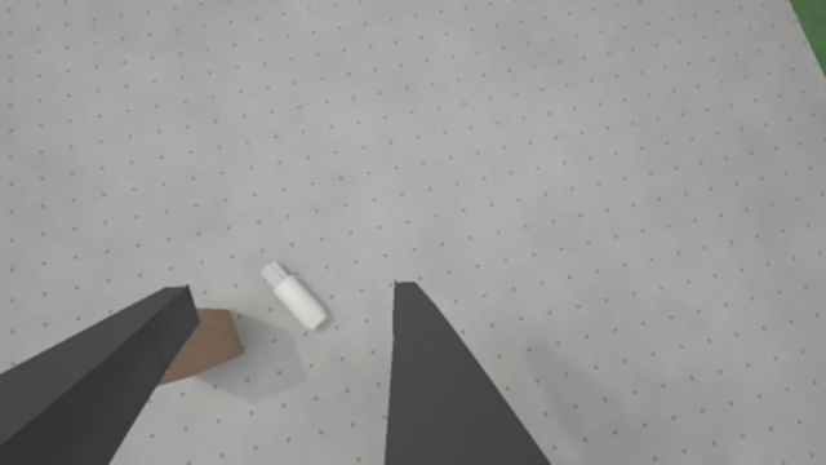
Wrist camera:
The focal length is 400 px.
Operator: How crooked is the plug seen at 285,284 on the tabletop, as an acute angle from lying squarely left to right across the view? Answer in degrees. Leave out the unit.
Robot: 46
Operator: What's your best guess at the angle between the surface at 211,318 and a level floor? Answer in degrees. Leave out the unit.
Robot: 90
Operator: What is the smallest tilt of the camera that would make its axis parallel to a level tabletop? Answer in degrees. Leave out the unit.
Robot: 78
